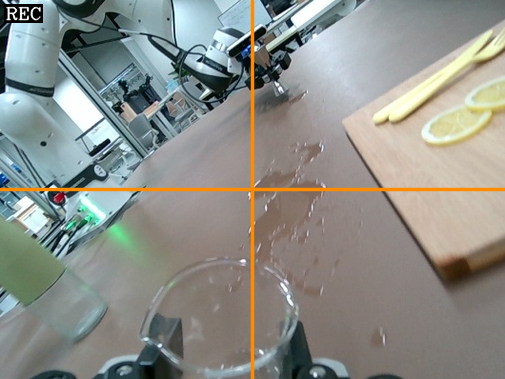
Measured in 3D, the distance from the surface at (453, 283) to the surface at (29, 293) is 48.7 cm.
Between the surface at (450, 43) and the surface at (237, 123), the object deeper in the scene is the surface at (237, 123).
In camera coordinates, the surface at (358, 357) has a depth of 22.0 cm.
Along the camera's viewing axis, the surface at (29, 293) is 47.1 cm out.
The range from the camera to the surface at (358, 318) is 24.5 cm.
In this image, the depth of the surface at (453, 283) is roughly 22.2 cm.
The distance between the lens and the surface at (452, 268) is 22.0 cm.
